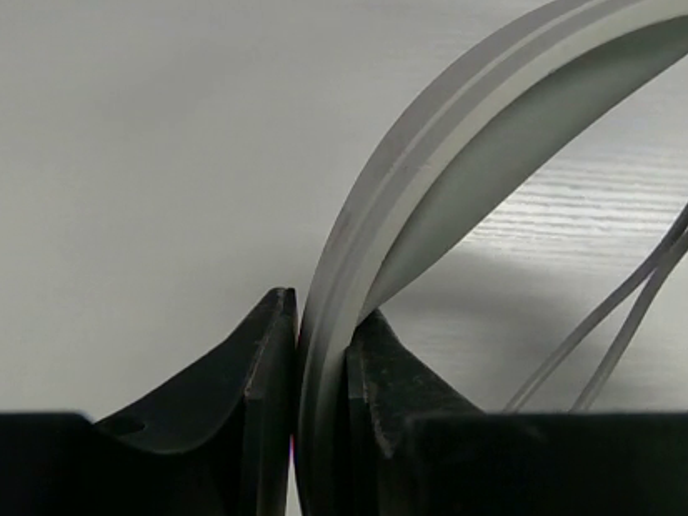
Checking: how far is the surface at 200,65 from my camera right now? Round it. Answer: about 32 cm
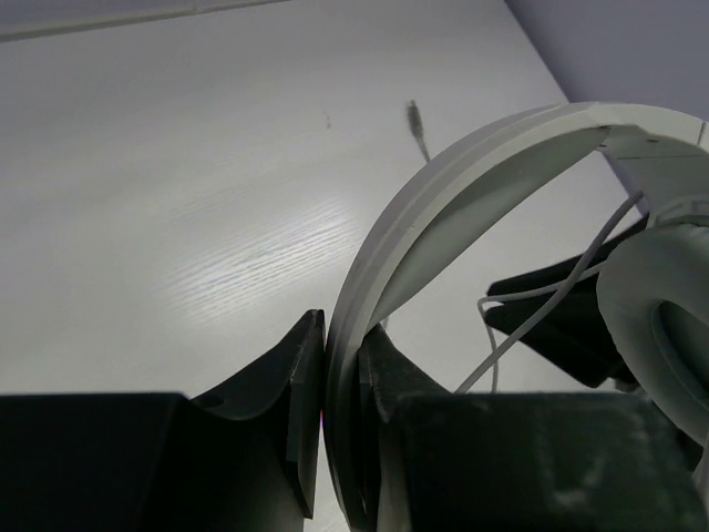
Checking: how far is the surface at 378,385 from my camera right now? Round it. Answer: about 8 cm
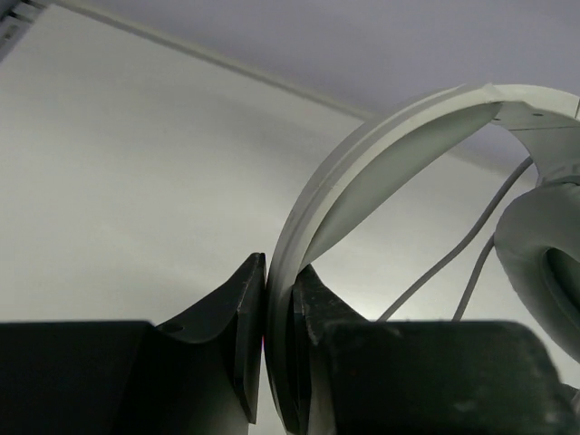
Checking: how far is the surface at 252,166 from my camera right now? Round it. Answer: about 45 cm
